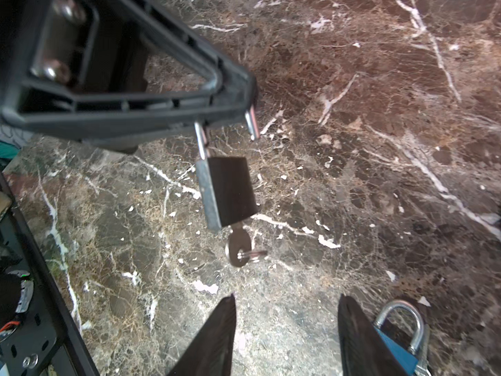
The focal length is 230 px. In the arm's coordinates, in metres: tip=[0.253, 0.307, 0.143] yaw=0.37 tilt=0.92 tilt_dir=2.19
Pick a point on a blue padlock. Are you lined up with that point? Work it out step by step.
Blue padlock: at (406, 356)
Where the gripper would land if lowered straight down: (326, 295)
Gap right in the image ≈ 0.056 m
Gap up in the image ≈ -0.037 m
Image right, in the arm's axes = (cos(yaw), sin(yaw)) = (cos(0.37), sin(0.37)) = (0.932, 0.362)
Image up, in the arm's axes = (-sin(yaw), cos(yaw)) = (-0.362, 0.932)
Move = gap right · image right + gap up · image up = 0.056 · (0.932, 0.362) + (-0.037) · (-0.362, 0.932) = (0.066, -0.014) m
Goal = tip + move = (0.253, 0.307) + (0.066, -0.014) = (0.319, 0.293) m
Distance to move = √(0.066² + (-0.014)²) = 0.067 m
Lined up (within 0.02 m)? 0.067 ≥ 0.02, so no
